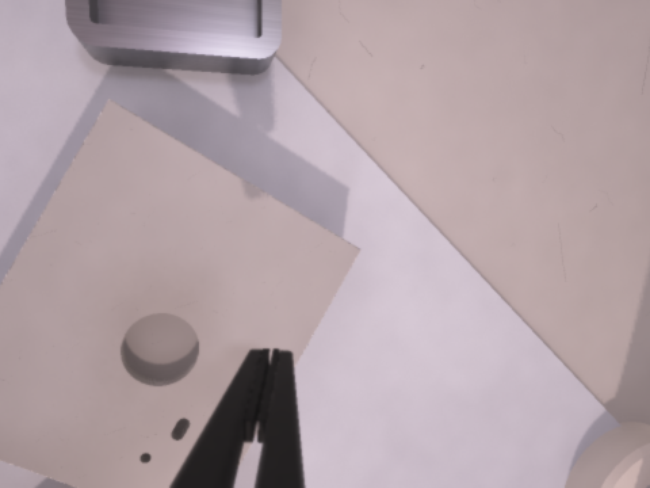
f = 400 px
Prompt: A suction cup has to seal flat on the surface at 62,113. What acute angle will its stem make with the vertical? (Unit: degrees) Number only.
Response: 0

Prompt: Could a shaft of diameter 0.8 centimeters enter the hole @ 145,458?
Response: no

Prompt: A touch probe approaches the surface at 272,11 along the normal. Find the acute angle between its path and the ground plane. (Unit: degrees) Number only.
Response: 90

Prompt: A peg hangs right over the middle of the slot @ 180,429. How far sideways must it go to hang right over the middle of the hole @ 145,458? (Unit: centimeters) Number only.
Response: 1.7

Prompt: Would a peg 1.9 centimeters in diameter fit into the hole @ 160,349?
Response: yes

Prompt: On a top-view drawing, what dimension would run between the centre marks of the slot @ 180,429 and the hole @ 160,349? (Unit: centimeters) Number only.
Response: 3.3

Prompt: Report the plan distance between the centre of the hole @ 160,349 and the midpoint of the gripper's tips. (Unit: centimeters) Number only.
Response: 3.7

